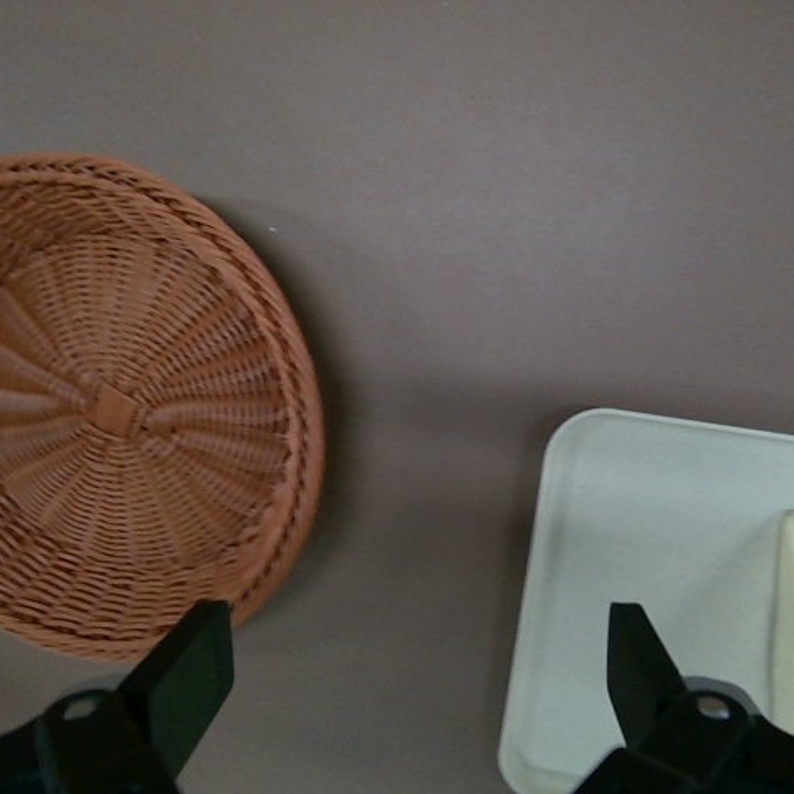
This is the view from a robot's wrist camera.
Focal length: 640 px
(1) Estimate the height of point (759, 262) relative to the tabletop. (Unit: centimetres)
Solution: 0.0
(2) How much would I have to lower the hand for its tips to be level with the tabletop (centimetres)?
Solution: 22.8
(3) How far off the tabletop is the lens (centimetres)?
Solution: 37.7
